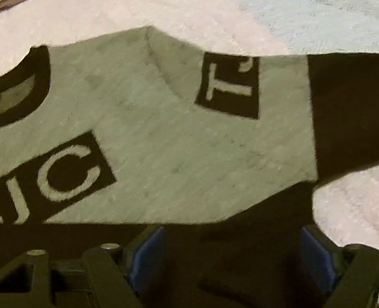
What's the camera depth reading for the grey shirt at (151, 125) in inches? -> 10.2
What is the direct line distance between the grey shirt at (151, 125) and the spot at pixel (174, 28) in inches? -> 4.7
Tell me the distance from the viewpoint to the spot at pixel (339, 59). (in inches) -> 11.0
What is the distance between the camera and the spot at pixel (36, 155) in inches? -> 10.0
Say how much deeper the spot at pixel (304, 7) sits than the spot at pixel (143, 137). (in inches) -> 2.8
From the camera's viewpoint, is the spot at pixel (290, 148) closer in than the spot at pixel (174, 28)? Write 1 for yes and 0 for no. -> 1
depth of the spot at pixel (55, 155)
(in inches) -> 9.9
